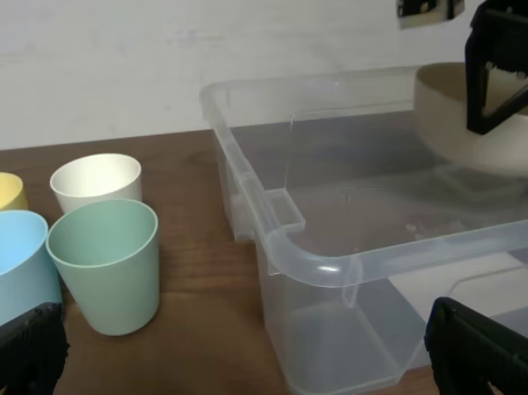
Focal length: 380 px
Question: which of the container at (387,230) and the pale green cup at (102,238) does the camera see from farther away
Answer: the container

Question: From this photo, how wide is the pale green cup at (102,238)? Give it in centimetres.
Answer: 6.7 centimetres

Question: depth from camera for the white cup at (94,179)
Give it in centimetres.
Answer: 36.4 centimetres

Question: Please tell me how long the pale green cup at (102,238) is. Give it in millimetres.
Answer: 101 millimetres

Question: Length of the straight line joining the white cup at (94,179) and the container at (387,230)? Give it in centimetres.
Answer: 29.6 centimetres

